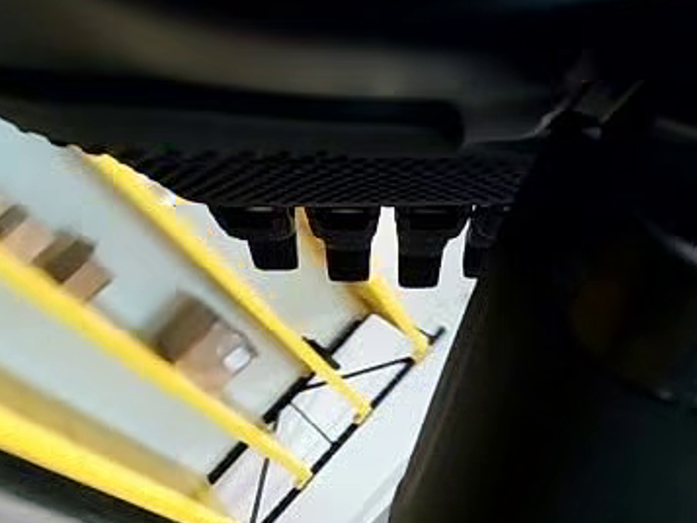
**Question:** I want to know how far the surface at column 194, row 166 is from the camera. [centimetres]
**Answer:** Approximately 8.5 centimetres.

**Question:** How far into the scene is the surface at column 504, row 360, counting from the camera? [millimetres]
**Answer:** Looks like 71 millimetres.

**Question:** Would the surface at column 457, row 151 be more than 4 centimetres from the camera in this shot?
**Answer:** yes

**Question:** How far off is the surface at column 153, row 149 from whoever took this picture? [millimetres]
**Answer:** Approximately 75 millimetres.

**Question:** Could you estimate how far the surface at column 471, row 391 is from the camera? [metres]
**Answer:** 0.076 metres, roughly.

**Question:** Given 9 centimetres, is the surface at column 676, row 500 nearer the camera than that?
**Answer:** yes

